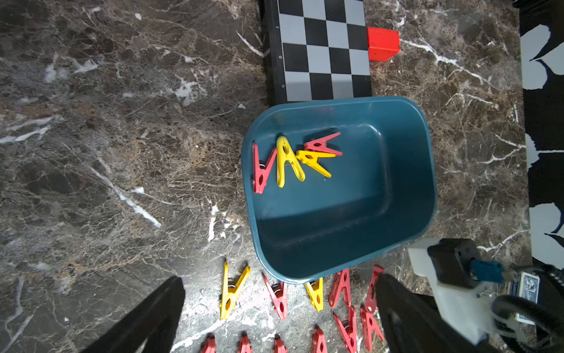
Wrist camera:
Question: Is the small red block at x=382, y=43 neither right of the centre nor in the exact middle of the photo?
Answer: no

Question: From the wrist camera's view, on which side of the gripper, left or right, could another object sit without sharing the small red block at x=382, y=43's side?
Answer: left

